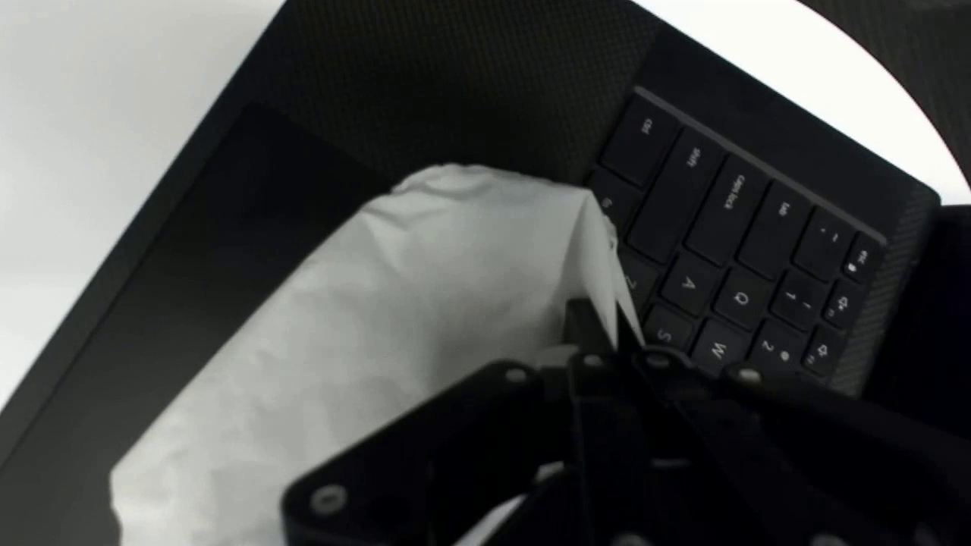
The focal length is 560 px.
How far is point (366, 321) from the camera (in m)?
0.162
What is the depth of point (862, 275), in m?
0.192
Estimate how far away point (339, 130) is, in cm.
17.0
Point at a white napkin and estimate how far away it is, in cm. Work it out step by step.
Location: (380, 302)
Endpoints: (110, 495), (603, 214)
Size in pixels = sqrt((603 - 110)**2 + (495 - 214)**2) = 567 px
Physical size ~ 15.6 cm
Distance from the camera = focal length * physical size / size in pixels = 560 * 15.6 / 567 = 15.4 cm
